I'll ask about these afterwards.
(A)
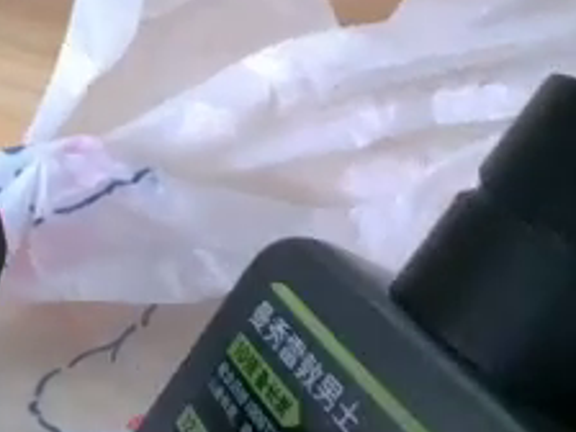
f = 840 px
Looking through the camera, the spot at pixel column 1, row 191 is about 0.203 metres away.
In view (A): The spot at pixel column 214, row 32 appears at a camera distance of 0.202 metres.
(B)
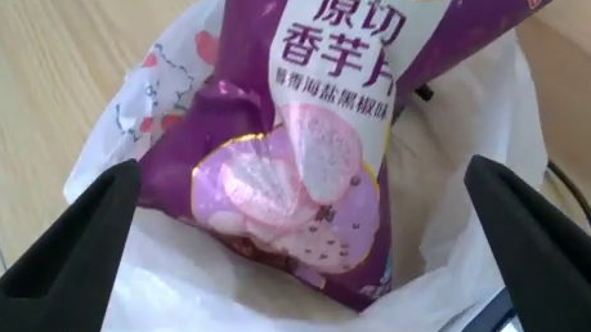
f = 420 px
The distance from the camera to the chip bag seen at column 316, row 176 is 0.184 metres.
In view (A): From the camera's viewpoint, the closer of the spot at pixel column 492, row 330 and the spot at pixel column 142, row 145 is the spot at pixel column 492, row 330.
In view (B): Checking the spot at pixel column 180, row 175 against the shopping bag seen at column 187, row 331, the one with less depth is the shopping bag seen at column 187, row 331.
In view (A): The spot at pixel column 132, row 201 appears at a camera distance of 0.208 metres.
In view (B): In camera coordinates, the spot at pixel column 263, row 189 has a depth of 0.192 metres.
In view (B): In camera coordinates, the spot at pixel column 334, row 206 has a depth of 0.189 metres.
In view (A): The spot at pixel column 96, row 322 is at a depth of 0.221 metres.
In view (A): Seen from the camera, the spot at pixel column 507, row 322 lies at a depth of 0.094 metres.
